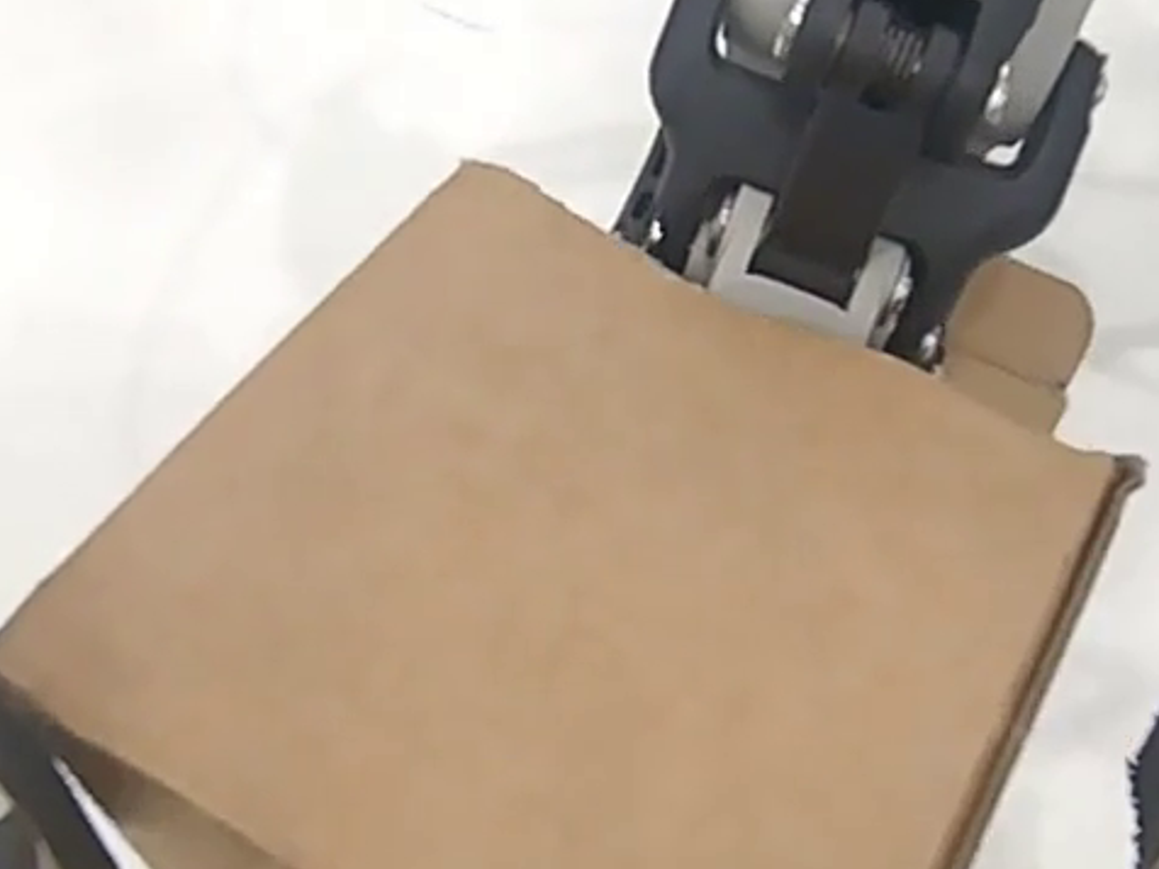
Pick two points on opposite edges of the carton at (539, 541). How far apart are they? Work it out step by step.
Physical size ≈ 8.3 cm
Opposite edges: (263, 359), (981, 832)
Apparent size = √((981 - 263)² + (832 - 359)²) = 860 px
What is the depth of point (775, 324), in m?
0.13
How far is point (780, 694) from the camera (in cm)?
10.4
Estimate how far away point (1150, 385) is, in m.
0.23
